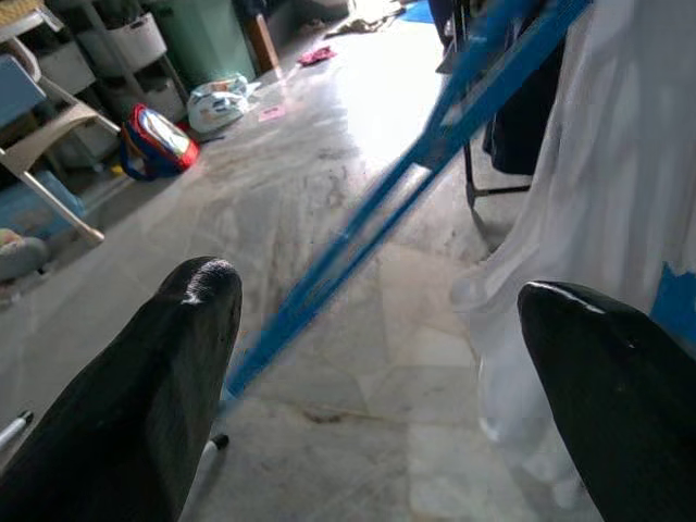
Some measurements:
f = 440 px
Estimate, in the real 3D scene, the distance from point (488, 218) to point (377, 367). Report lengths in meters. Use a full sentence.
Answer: The estimated distance from point (377, 367) to point (488, 218) is 0.544 m.
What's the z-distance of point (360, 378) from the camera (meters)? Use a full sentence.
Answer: Point (360, 378) sits 0.926 m from the camera.
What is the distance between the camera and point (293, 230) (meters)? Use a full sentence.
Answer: Point (293, 230) is at a depth of 1.371 m.
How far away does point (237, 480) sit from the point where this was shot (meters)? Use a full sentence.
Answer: Point (237, 480) sits 0.843 m from the camera.
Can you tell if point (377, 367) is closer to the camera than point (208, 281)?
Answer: nope
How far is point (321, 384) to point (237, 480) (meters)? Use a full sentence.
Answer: Taking depth into account, point (321, 384) and point (237, 480) are 0.240 m apart.
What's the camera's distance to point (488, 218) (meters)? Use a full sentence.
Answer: The estimated depth of point (488, 218) from the camera is 1.212 m.
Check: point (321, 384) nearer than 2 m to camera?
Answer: yep
